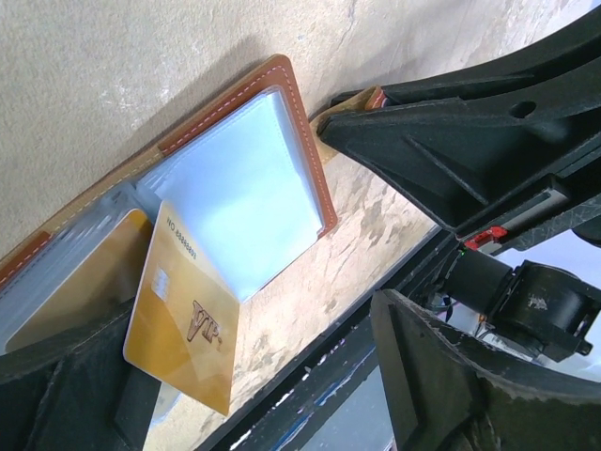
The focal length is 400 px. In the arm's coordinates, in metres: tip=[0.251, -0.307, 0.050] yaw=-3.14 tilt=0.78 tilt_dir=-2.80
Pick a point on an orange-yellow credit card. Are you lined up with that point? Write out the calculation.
Orange-yellow credit card: pixel (182, 272)
Where the gripper would land if it went straight down: (214, 250)
Offset right in the image ≈ -0.021 m
Offset up in the image ≈ 0.007 m (measured parallel to the ground, though from here the point appears below the landing spot)
Image right, in the arm's axes = (cos(yaw), sin(yaw)) = (cos(-3.14), sin(-3.14)) = (-1.000, -0.002)
Image up, in the arm's axes = (-sin(yaw), cos(yaw)) = (0.002, -1.000)
Move = offset right × image right + offset up × image up = -0.021 × (-1.000, -0.002) + 0.007 × (0.002, -1.000) = (0.021, -0.007) m
Target = tip + move = (0.251, -0.307) + (0.021, -0.007) = (0.272, -0.314) m
Distance to move = √(0.021² + (-0.007)²) = 0.022 m
Lined up (within 0.02 m)? 0.022 ≥ 0.02, so no
